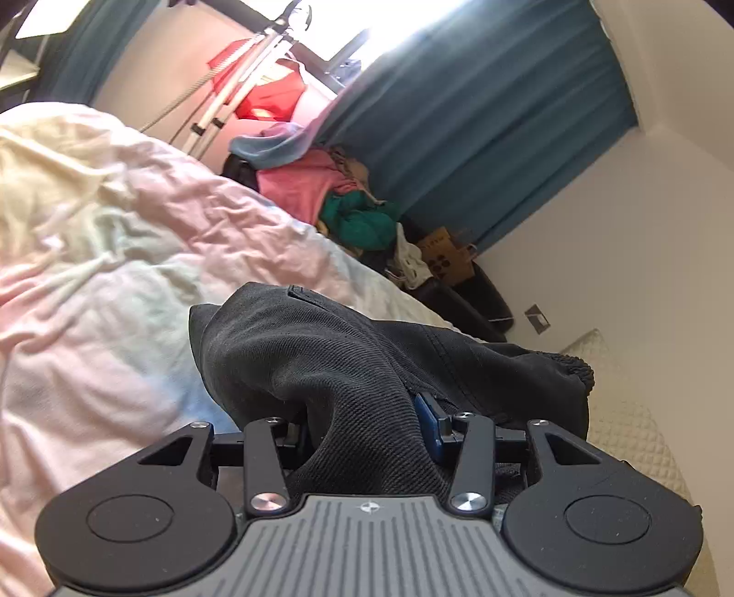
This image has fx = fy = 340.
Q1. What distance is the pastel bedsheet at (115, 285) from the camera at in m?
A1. Roughly 0.32 m.

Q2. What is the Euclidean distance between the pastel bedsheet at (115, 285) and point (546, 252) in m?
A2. About 2.14 m, straight-line.

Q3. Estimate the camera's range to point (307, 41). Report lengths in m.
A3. Somewhere near 1.26 m.

